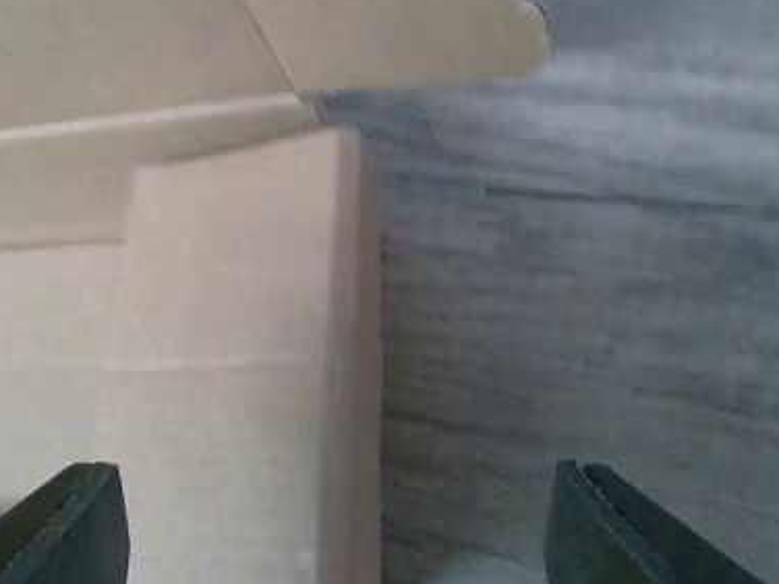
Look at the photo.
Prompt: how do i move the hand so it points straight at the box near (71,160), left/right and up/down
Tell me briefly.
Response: Move 0.055 metres to the left and 0.012 metres up.

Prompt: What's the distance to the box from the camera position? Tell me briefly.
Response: 0.168 metres or so.

